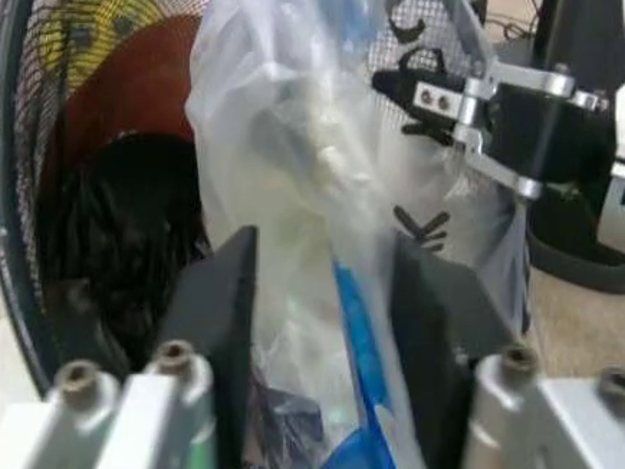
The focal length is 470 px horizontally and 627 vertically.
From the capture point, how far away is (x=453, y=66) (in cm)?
25.8

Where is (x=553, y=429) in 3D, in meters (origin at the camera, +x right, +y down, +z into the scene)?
(0.036, 0.022, 0.071)

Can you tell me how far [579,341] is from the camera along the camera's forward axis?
28.24 inches

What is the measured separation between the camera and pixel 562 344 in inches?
28.13

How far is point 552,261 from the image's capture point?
81.8cm

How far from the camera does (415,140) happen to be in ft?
0.88

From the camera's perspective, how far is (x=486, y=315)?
9.9 cm

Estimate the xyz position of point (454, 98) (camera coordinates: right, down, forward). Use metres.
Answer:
(0.073, -0.052, 0.247)

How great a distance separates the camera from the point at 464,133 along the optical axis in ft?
0.78

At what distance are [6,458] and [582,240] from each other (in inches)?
34.29

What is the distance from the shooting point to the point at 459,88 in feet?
0.81

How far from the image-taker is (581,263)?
2.606 feet

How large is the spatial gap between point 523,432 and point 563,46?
2.585 feet

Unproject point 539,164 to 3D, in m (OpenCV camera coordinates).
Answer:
(0.094, -0.022, 0.202)
